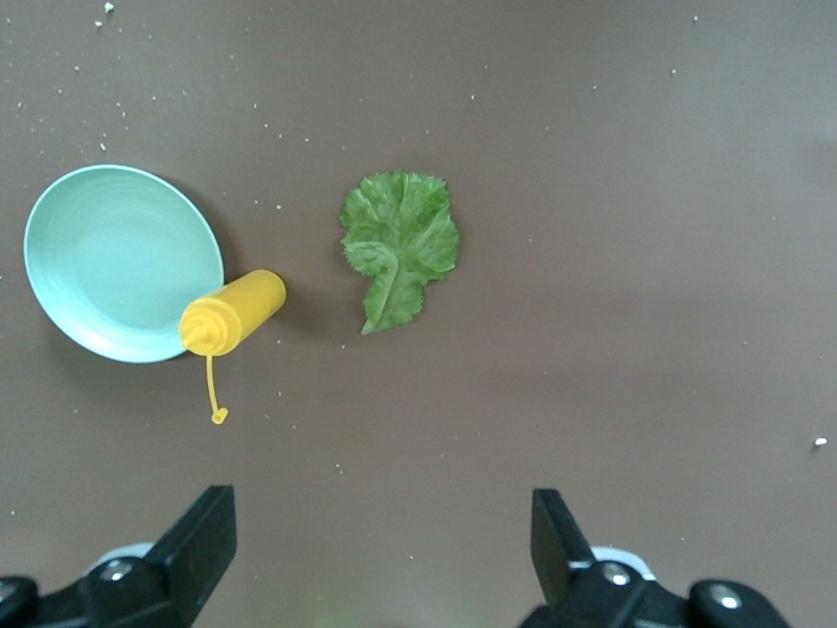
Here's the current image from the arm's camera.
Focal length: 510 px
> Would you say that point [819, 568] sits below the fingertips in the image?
Yes.
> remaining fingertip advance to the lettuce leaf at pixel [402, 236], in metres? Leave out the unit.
0.349
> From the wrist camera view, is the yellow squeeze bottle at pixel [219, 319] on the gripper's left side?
Yes.
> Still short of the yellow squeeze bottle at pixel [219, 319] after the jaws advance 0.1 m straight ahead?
Yes.
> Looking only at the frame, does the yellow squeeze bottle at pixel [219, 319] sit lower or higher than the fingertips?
Higher.
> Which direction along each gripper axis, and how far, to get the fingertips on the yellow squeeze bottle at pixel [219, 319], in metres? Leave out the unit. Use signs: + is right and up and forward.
[-0.140, 0.032, 0.222]
